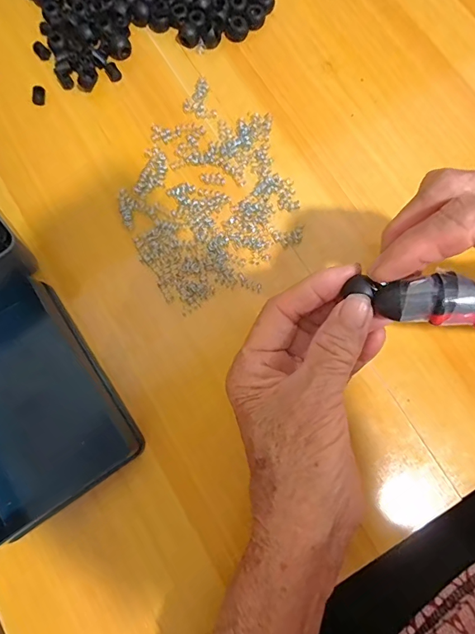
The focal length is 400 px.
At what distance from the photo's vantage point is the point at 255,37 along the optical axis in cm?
35.1

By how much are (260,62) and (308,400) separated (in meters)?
0.30

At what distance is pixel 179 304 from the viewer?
0.30 metres

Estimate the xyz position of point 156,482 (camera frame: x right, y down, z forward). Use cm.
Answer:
(-5.6, 11.3, 27.5)

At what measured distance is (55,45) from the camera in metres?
0.34

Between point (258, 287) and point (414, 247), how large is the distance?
145mm

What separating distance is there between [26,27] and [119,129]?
137mm

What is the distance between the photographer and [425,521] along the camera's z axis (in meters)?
0.27

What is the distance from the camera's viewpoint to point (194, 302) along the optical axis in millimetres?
301

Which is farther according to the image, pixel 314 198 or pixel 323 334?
pixel 314 198

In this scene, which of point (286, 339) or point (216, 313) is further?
point (216, 313)

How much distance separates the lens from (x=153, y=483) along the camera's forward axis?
0.903 ft

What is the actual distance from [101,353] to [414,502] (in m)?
0.24

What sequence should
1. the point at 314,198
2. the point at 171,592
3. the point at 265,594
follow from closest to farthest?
the point at 265,594
the point at 171,592
the point at 314,198

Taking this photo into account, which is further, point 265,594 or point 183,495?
point 183,495

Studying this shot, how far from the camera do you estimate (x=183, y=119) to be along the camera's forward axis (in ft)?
1.10

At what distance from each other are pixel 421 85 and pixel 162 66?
0.22 m

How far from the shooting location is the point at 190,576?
0.857ft

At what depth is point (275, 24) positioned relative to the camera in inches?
13.93

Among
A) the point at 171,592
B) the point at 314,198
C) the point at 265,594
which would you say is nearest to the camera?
the point at 265,594

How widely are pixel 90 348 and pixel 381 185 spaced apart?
10.08 inches

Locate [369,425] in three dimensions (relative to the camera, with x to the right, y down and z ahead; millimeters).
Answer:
(93, 77, 284)

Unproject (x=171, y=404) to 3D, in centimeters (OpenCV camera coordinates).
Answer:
(-4.6, 6.2, 28.5)
